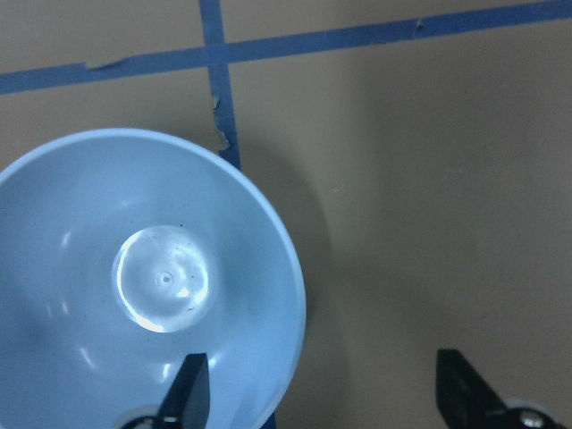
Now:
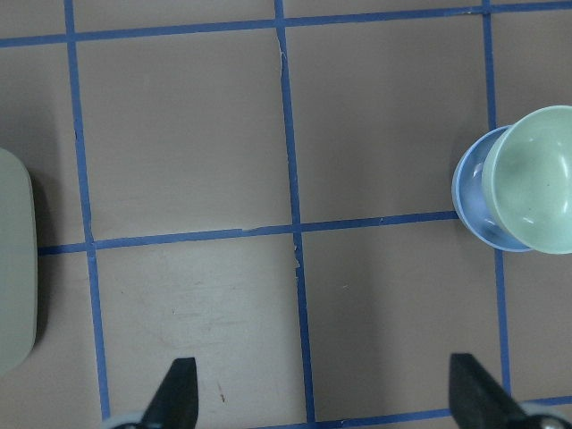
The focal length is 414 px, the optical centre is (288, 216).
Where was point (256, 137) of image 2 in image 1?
out of view
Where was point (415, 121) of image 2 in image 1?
out of view
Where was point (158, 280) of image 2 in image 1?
out of view
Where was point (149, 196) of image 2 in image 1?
out of view
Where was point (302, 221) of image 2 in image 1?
[228, 34]
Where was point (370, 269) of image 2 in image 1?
[398, 145]
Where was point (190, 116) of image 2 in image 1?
out of view
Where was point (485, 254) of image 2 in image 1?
out of view
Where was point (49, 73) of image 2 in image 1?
out of view
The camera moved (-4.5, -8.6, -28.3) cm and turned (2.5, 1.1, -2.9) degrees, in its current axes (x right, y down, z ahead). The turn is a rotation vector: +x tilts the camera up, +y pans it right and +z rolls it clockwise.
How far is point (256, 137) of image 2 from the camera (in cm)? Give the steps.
Same point in image 1: out of view, so can't triangulate
Depth by eye ≈ 48.2 cm
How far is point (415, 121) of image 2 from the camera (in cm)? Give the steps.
Same point in image 1: out of view, so can't triangulate
Depth by eye ≈ 48.7 cm
